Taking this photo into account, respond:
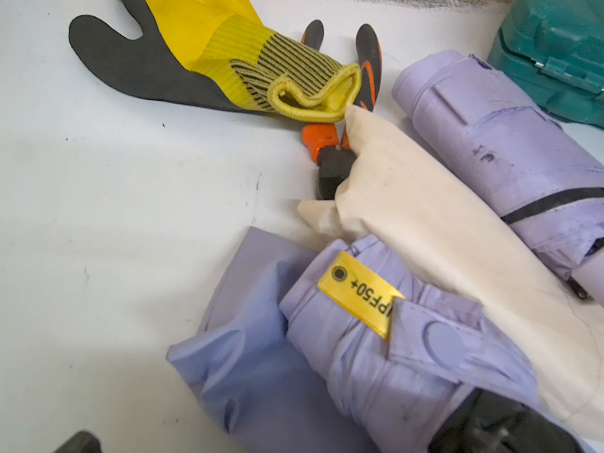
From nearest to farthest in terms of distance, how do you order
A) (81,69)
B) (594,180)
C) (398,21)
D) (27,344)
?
(27,344) → (594,180) → (81,69) → (398,21)

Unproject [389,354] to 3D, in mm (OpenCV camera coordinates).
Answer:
(24, 34, 102)

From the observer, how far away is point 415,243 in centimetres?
14.9

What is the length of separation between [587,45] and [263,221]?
0.717 ft

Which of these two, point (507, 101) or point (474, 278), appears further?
point (507, 101)

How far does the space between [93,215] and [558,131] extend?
0.245 m

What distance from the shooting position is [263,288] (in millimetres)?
132

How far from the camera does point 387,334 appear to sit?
107 millimetres

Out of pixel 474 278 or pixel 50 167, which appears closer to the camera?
pixel 474 278

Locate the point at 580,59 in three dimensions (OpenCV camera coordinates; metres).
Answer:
(0.170, -0.095, 0.238)

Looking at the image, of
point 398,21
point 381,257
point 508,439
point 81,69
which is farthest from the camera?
point 398,21

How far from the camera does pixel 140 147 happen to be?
0.698 feet

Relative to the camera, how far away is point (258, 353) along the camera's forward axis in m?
0.131

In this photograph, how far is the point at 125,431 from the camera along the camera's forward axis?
13.2 cm

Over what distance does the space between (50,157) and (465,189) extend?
0.224 metres

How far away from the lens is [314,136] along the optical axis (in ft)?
0.701

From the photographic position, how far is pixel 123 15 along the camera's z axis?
0.964ft

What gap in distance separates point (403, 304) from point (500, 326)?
0.054 meters

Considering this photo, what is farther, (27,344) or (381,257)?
(27,344)

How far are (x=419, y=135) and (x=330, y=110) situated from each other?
6.6 centimetres

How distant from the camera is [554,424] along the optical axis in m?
0.096

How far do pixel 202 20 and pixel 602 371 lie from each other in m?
0.276

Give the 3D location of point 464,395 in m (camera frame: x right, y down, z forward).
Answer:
(0.043, 0.042, 0.097)
